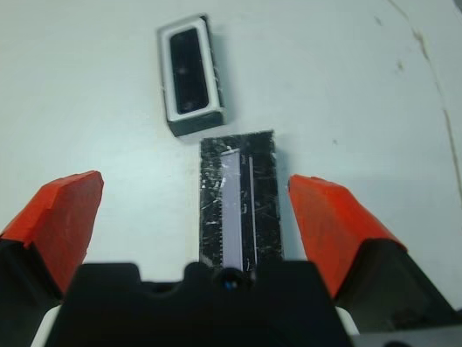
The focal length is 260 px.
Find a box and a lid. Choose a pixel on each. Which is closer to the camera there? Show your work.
Box: at (189, 72), depth ≈ 21.9 cm
Lid: at (238, 199), depth ≈ 18.1 cm
Comparison: 18.1 < 21.9
Answer: lid
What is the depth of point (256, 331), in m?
0.047
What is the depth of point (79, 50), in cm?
30.5
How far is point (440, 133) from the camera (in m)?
0.172
